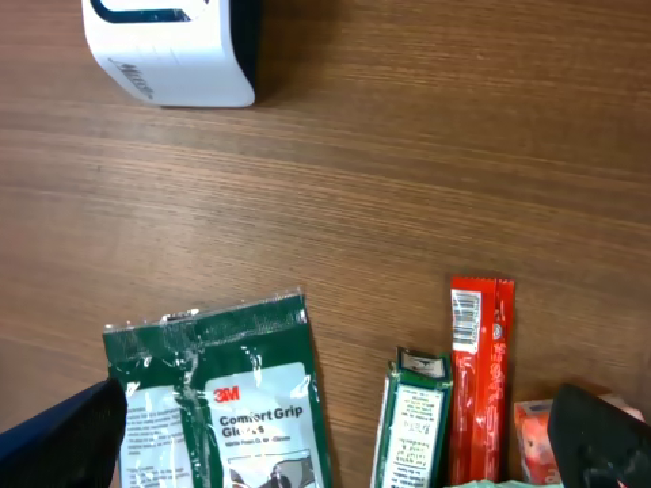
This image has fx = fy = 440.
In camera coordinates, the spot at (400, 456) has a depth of 217 millimeters.
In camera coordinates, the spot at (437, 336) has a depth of 246 millimeters.
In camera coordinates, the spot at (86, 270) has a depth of 306 millimeters.
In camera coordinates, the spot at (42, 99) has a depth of 327 millimeters.
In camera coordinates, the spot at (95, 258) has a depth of 305 millimeters.
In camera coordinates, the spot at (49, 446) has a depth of 72 millimeters.
